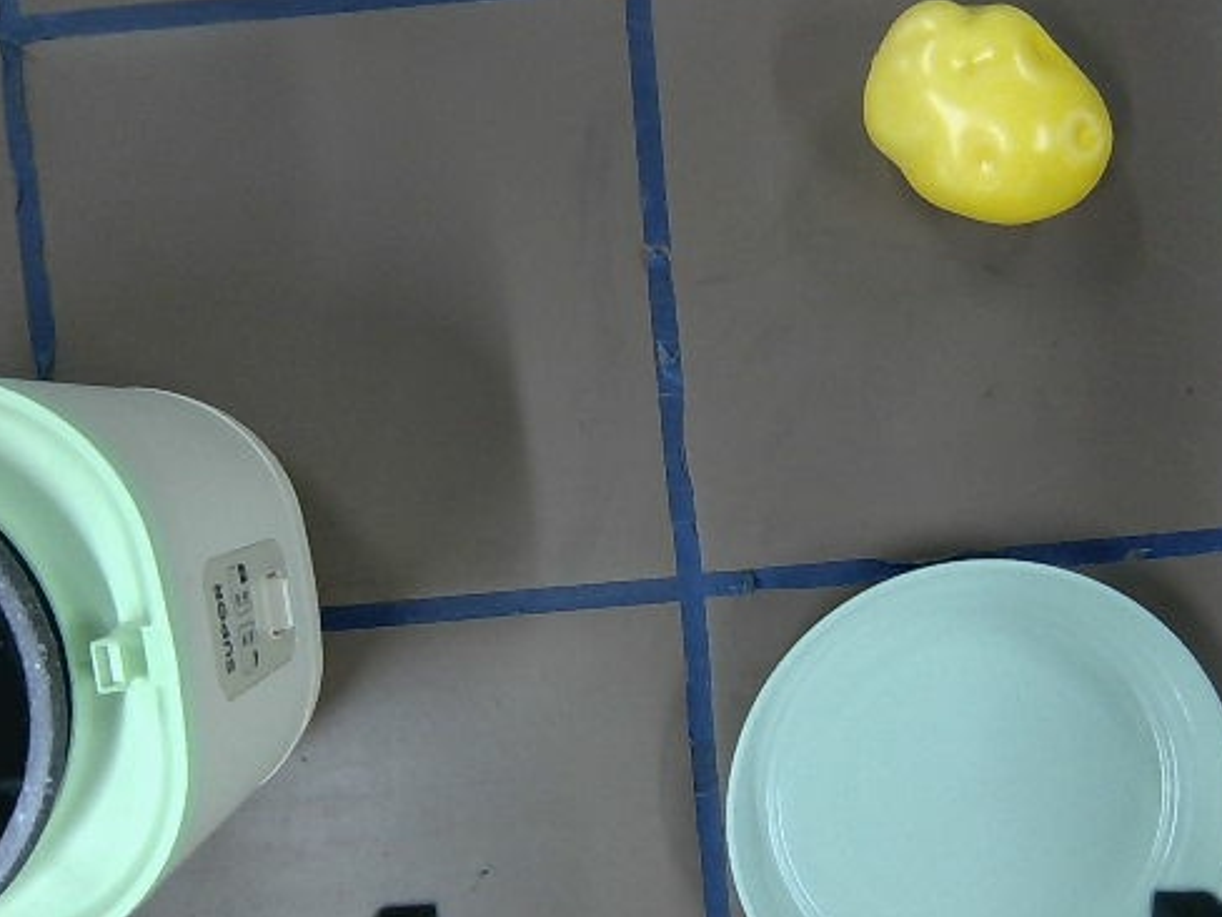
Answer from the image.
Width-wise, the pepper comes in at nine centimetres.
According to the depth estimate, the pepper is forty-one centimetres from the camera.
